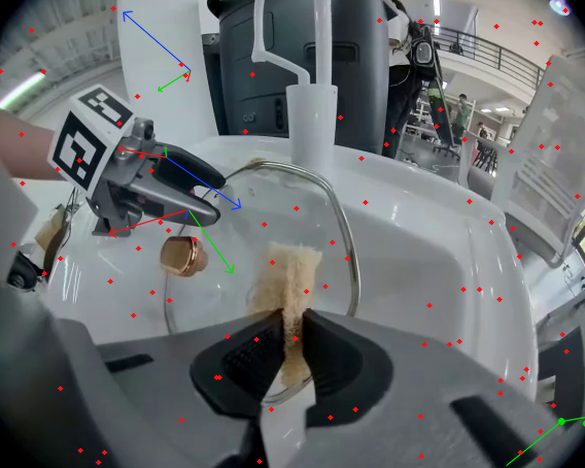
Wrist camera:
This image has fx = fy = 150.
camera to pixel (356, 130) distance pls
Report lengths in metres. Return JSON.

{"answer_m": 0.348}

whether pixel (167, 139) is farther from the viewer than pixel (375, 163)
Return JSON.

{"answer": true}

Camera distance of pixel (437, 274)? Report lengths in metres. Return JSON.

{"answer_m": 0.110}

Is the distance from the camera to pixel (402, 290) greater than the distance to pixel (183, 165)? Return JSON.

{"answer": false}

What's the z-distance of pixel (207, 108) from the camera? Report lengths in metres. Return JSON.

{"answer_m": 0.403}

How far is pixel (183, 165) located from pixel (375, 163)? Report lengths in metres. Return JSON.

{"answer_m": 0.262}

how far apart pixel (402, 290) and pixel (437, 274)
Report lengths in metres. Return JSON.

{"answer_m": 0.037}

